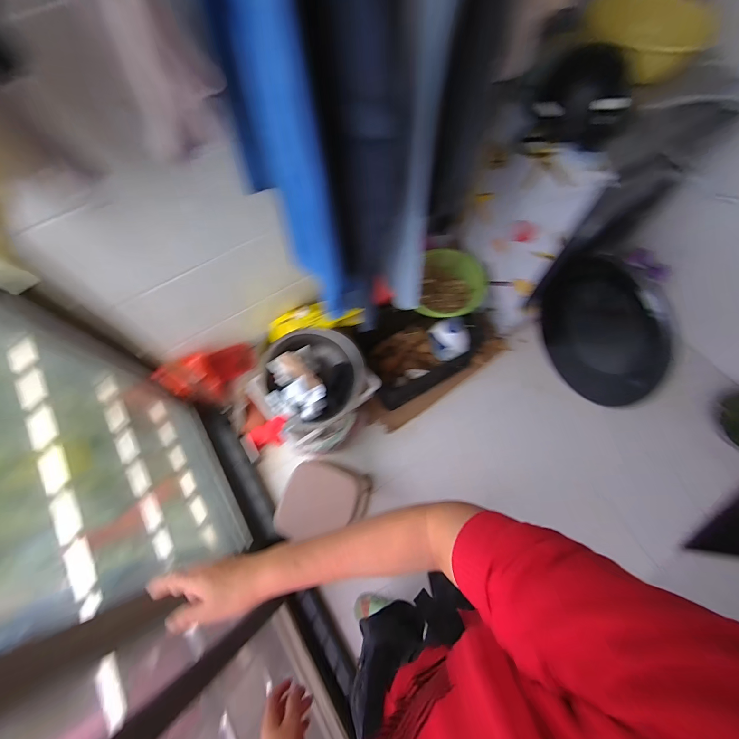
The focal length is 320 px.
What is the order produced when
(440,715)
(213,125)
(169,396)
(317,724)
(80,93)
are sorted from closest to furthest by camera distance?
(440,715) → (80,93) → (213,125) → (317,724) → (169,396)

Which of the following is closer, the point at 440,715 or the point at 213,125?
the point at 440,715

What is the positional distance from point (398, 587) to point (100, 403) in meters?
1.206

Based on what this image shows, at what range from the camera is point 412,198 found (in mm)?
696

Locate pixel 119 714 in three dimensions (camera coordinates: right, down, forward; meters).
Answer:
(-0.435, 0.601, 0.566)

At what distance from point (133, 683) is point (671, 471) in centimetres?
177.6

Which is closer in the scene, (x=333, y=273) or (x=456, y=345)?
(x=333, y=273)

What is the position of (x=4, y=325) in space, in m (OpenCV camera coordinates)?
(-0.923, -0.112, 0.820)

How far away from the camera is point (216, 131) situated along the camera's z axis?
2.507 ft

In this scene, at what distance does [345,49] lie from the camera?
44.5 cm

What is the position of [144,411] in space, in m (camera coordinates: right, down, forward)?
(-0.912, 0.170, 1.314)

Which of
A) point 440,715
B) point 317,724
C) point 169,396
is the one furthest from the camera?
point 169,396

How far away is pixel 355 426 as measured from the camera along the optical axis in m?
1.320

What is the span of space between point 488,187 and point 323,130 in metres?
0.726

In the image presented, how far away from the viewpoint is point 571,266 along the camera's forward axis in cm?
104.2

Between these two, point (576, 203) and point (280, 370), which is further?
point (280, 370)

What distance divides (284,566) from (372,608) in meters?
0.954

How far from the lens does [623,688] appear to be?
15.9cm

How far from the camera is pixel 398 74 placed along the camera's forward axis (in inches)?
19.17

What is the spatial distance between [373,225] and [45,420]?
0.894 meters

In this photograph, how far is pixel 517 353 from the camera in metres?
1.391

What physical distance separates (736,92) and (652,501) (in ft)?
4.325

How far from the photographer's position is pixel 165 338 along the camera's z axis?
1.211 m
